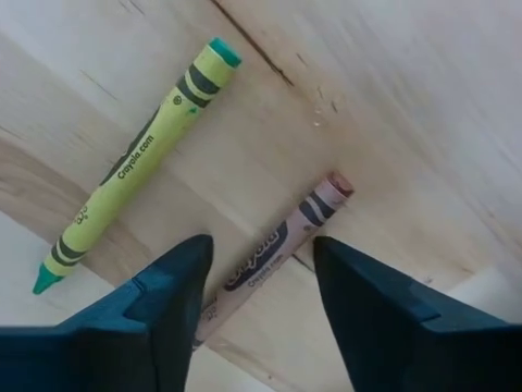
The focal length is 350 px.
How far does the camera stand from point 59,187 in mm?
98

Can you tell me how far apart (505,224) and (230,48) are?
0.101 metres

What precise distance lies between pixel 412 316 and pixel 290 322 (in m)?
0.072

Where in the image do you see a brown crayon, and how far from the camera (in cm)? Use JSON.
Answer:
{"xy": [267, 256], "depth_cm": 11.1}

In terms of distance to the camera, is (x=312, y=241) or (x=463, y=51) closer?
(x=463, y=51)

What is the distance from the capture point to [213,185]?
103 mm

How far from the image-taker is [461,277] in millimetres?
127

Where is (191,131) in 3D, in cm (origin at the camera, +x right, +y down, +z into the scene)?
(-1.9, -1.8, 9.5)

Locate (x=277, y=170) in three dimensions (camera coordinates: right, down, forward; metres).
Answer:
(0.005, -0.007, 0.102)

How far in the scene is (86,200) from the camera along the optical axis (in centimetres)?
10.1

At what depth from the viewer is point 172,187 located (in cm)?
10.2

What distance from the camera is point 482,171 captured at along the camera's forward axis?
0.108 meters

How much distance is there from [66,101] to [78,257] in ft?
0.152

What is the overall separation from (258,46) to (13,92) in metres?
0.064

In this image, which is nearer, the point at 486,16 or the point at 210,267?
the point at 486,16

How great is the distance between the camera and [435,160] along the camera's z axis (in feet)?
0.346

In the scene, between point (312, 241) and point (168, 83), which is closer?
point (168, 83)

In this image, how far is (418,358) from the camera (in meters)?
0.063
